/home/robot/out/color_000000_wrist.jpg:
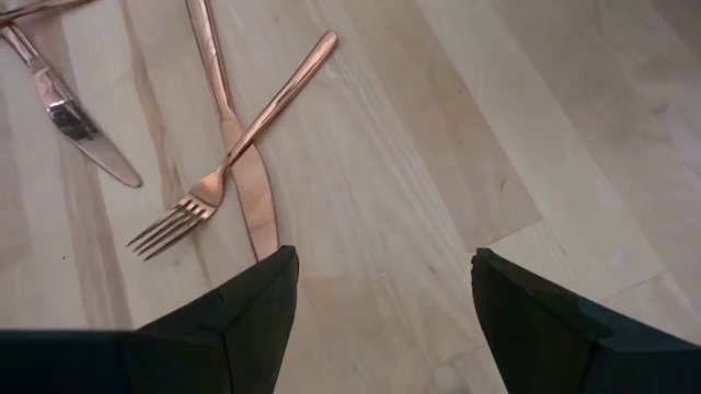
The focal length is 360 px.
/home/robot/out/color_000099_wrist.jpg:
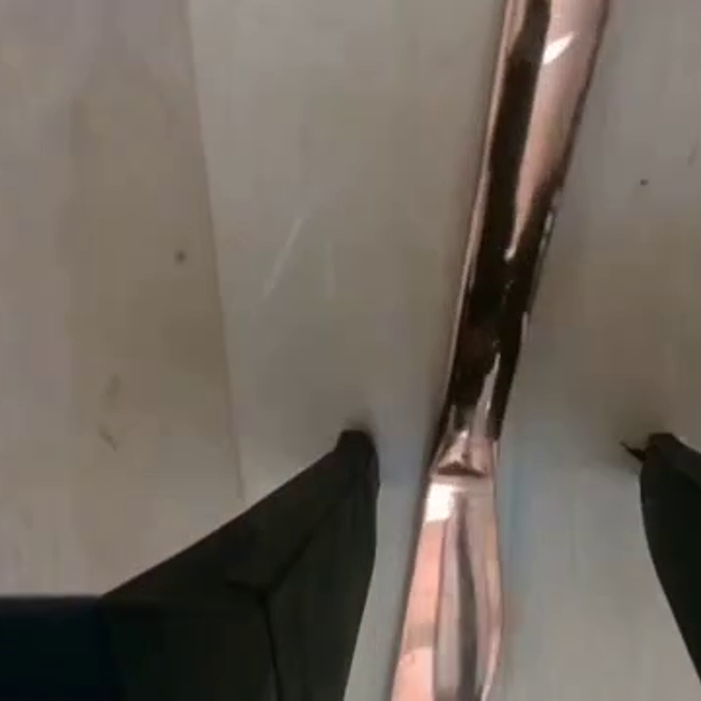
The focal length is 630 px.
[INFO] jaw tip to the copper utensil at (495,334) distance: 23mm
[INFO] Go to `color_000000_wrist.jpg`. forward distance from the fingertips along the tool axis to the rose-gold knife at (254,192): 103mm
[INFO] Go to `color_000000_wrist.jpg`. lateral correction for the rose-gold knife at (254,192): Left
